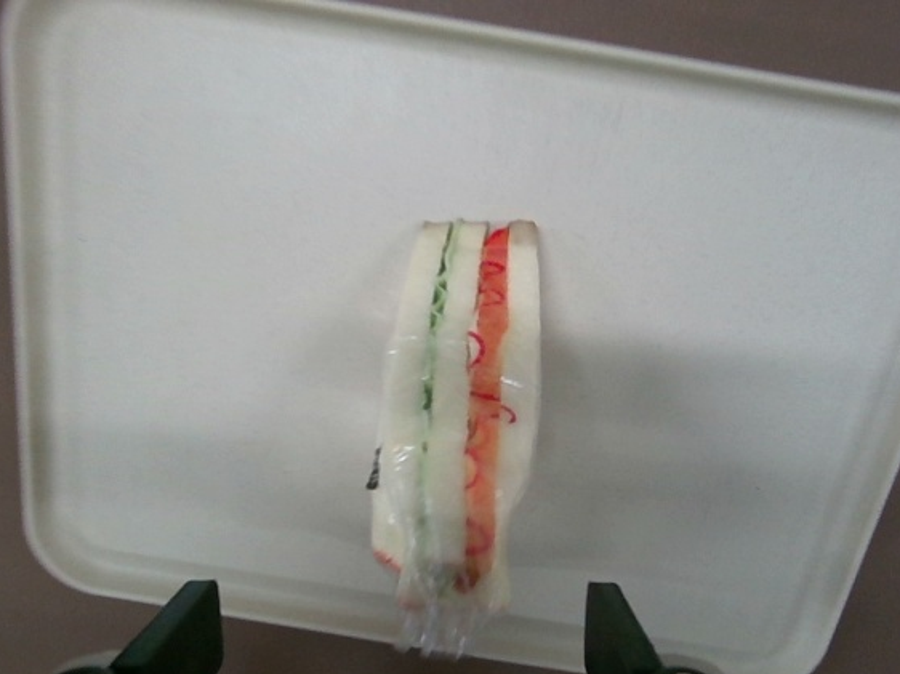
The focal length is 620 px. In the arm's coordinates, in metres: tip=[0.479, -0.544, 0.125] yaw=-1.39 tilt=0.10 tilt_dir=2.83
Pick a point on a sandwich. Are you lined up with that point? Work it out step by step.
Sandwich: pixel (460, 449)
Where the gripper would land: (420, 528)
Error right in the picture ≈ 0.014 m
Error up in the picture ≈ 0.024 m
Picture right, in the arm's axes = (cos(yaw), sin(yaw)) = (cos(-1.39), sin(-1.39)) = (0.180, -0.984)
Picture up, in the arm's axes = (-sin(yaw), cos(yaw)) = (0.984, 0.180)
Move = error right * picture right + error up * picture up = 0.014 * (0.180, -0.984) + 0.024 * (0.984, 0.180) = (0.026, -0.009) m
Goal = tip + move = (0.479, -0.544) + (0.026, -0.009) = (0.505, -0.553) m
Length of the move = sqrt(0.026^2 + (-0.009)^2) = 0.028 m
Lined up (within 0.02 m)? 0.028 >= 0.02, so no
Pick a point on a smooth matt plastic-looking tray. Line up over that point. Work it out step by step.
Smooth matt plastic-looking tray: pixel (178, 320)
Where the gripper would land: (420, 528)
Error right in the picture ≈ -0.112 m
Error up in the picture ≈ 0.055 m
Picture right, in the arm's axes = (cos(yaw), sin(yaw)) = (cos(-1.39), sin(-1.39)) = (0.180, -0.984)
Picture up, in the arm's axes = (-sin(yaw), cos(yaw)) = (0.984, 0.180)
Move = error right * picture right + error up * picture up = -0.112 * (0.180, -0.984) + 0.055 * (0.984, 0.180) = (0.034, 0.120) m
Goal = tip + move = (0.479, -0.544) + (0.034, 0.120) = (0.513, -0.424) m
Length of the move = sqrt(0.034^2 + 0.120^2) = 0.125 m
Lined up to begin with (within 0.02 m)? 0.125 >= 0.02, so no
